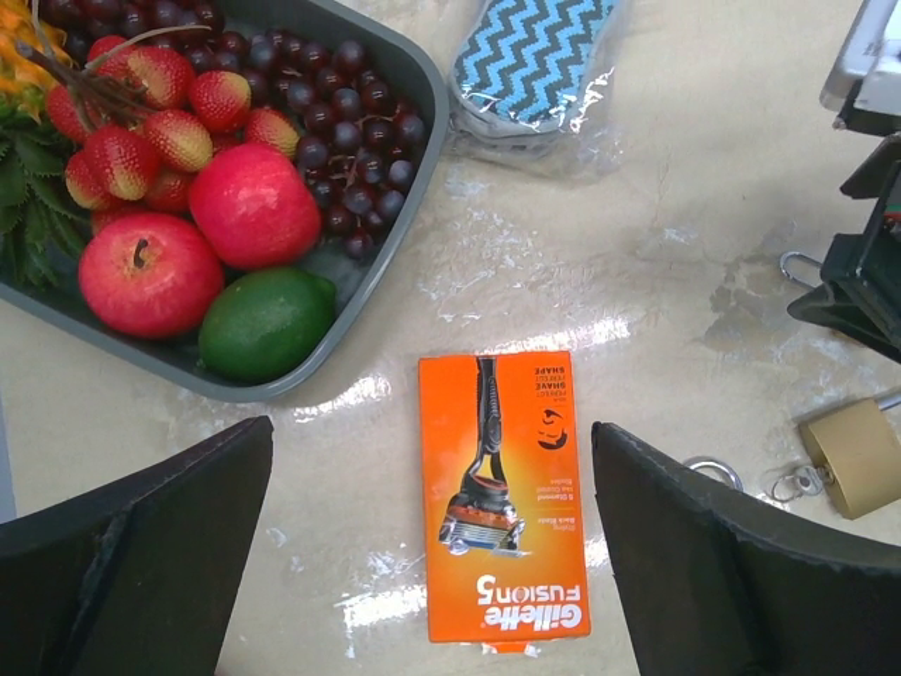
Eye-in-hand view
From the fingertips, the distance to the padlock comes to 340 millimetres.
